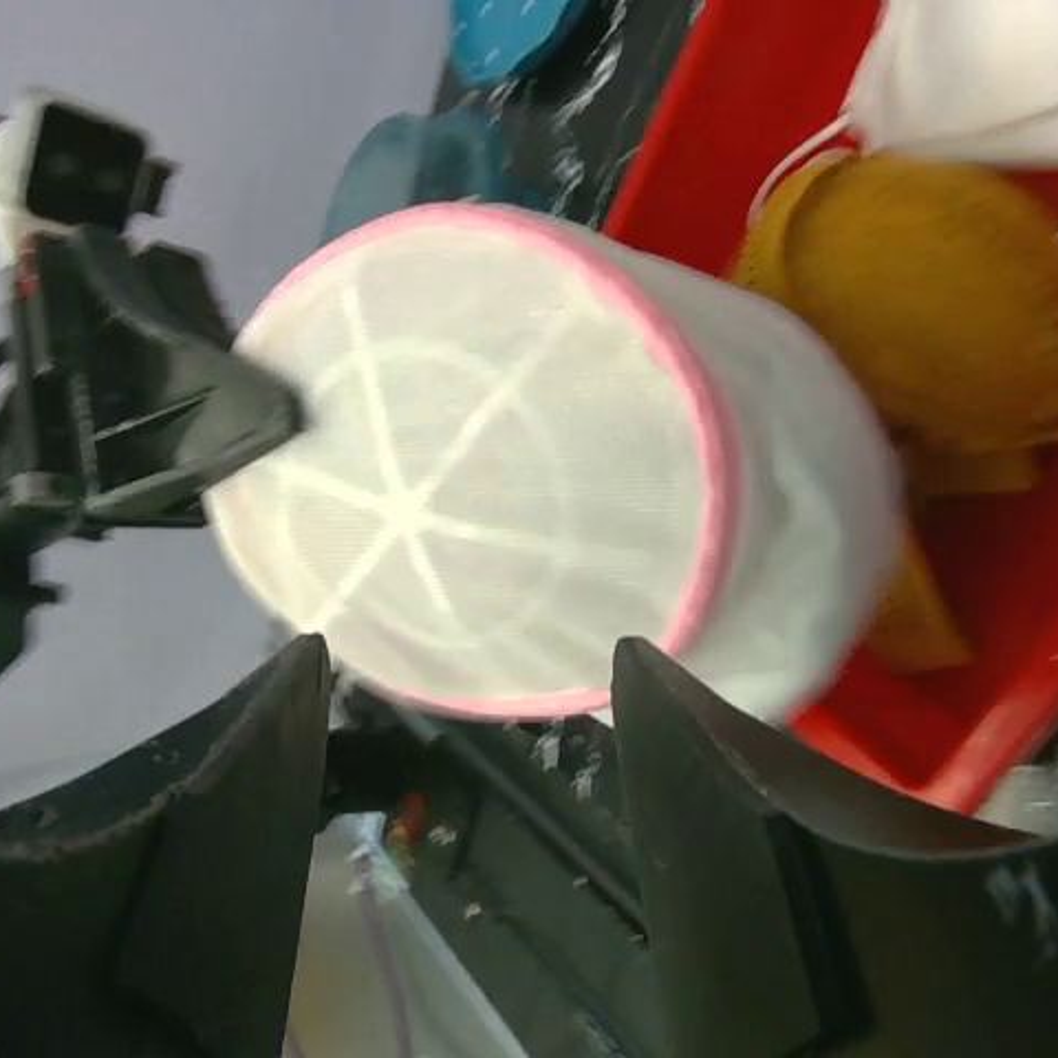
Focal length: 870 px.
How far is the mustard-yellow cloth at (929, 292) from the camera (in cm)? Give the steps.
True size ~ 13.5 cm
Endpoints: (820, 159), (1054, 444)
Size in the image = sqrt((1054 - 820)**2 + (444 - 159)**2) = 369 px
Distance = focal length * true size / size in the image = 870 * 13.5 / 369 = 31.8 cm
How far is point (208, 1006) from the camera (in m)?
0.080
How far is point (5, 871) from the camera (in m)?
0.046
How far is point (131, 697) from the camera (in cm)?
87.5
